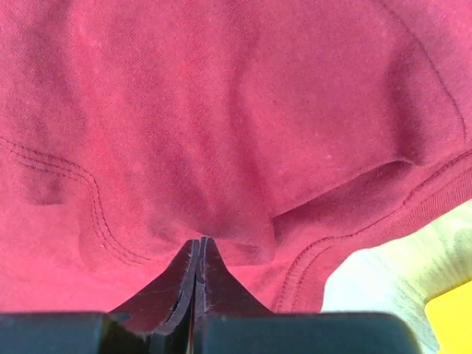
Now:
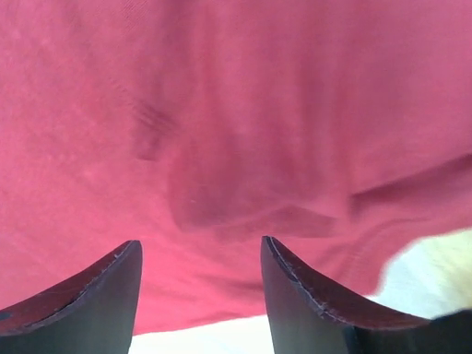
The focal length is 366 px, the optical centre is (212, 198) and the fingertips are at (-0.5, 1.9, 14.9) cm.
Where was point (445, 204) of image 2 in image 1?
[369, 218]
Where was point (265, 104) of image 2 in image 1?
[156, 137]
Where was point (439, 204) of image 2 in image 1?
[363, 218]
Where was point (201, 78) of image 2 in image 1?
[89, 114]
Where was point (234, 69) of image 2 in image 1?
[117, 104]
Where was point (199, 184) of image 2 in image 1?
[105, 226]
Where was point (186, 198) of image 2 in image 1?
[95, 242]
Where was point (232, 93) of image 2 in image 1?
[120, 129]
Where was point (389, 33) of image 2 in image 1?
[277, 49]
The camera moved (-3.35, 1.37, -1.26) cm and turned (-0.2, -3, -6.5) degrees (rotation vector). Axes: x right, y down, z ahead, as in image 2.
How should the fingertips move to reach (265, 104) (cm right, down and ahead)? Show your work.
Same point in image 1: (156, 137)
Lens distortion: small
With the camera's turn undone = (156, 137) rotated by (0.2, 3, 6.5) degrees = (183, 131)
Disparity in x = 183 − 265 = -82 px
Pixels from centre = 183 − 212 = -29 px
Depth = (focal length × move right − pixels from centre × move ahead) ÷ disparity = (366 × (-3.35) − (-29) × (-1.26)) ÷ (-82) = (-1226.1 − 36.54) ÷ (-82) = -1262.64 ÷ (-82) = 15.4 cm
Right of the camera = (x − centre x) × depth ÷ focal length = (265 − 212) × 15.4 ÷ 366 = 2.2 cm
Down from the camera = (y − centre y) × depth ÷ focal length = (104 − 198) × 15.4 ÷ 366 = -4.0 cm
Offset = (right, down, depth) − fingertips = (2.2, -4.0, 15.4) − (-0.5, 1.9, 14.9) = (2.7, -5.9, 0.5) cm
Between the fingers? no
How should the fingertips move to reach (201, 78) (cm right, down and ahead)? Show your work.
Same point in image 1: (89, 114)
Lens distortion: small
With the camera's turn undone = (89, 114) rotated by (0.2, 3, 6.5) degrees = (120, 102)
Disparity in x = 120 − 201 = -81 px
Pixels from centre = 120 − 212 = -92 px
Depth = (focal length × move right − pixels from centre × move ahead) ÷ disparity = (366 × (-3.35) − (-92) × (-1.26)) ÷ (-81) = (-1226.1 − 115.92) ÷ (-81) = -1342.02 ÷ (-81) = 16.6 cm
Right of the camera = (x − centre x) × depth ÷ focal length = (201 − 212) × 16.6 ÷ 366 = -0.5 cm
Down from the camera = (y − centre y) × depth ÷ focal length = (78 − 198) × 16.6 ÷ 366 = -5.4 cm
Offset = (right, down, depth) − fingertips = (-0.5, -5.4, 16.6) − (-0.5, 1.9, 14.9) = (0.0, -7.3, 1.7) cm
Between the fingers? no
